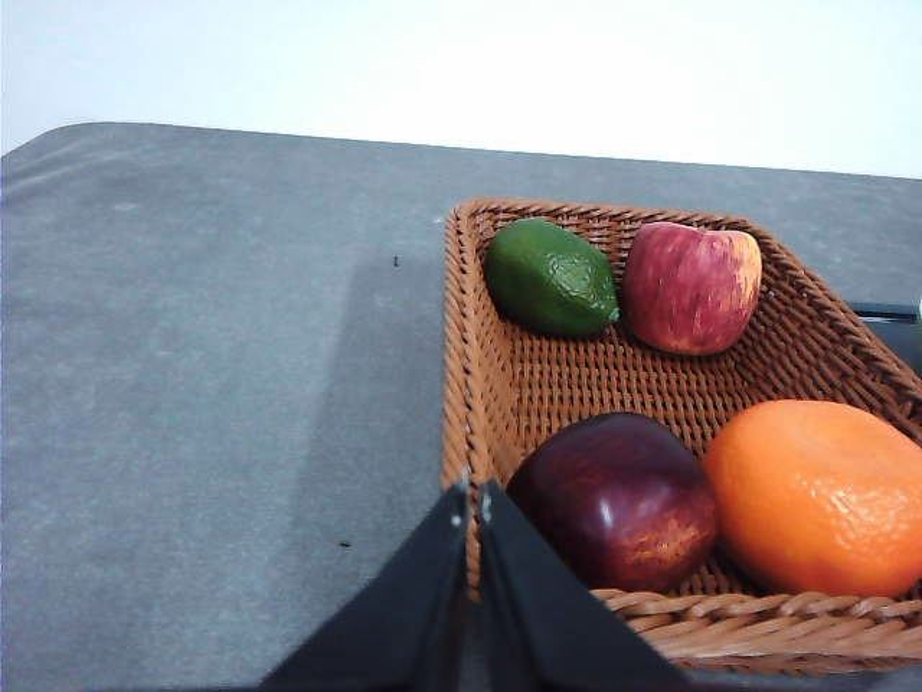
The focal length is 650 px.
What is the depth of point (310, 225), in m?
0.504
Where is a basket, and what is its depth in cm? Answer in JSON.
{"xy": [516, 385], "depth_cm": 33.4}
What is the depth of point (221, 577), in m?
0.240
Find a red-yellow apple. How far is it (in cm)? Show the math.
Pixel: (689, 284)
Opposite edges: (622, 280), (757, 298)
Size in the image = √((757 - 622)² + (298 - 280)²) = 136 px
Actual size ≈ 6.8 cm
Distance = focal length × actual size / size in the image = 650 × 6.8 / 136 = 32.5 cm
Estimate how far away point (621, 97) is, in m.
0.687
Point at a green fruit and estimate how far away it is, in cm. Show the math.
Pixel: (549, 280)
Opposite edges: (489, 250), (617, 314)
Size in the image = √((617 - 489)² + (314 - 250)²) = 143 px
Actual size ≈ 8.0 cm
Distance = focal length × actual size / size in the image = 650 × 8.0 / 143 = 36.4 cm
